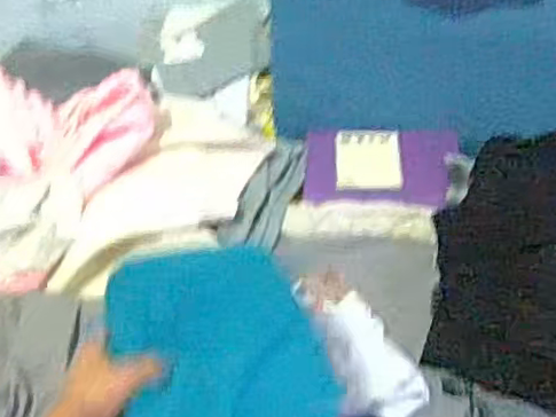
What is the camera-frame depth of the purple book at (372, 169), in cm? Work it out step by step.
Edge pixels: (306, 146), (459, 155)
Real size across the view ≈ 18.5 cm
Size in pixels = √((459 - 306)² + (155 - 146)²) = 153 px
Focal length ≈ 700 px
Distance from the camera = focal length · real size / size in pixels = 700 · 18.5 / 153 = 84.6 cm
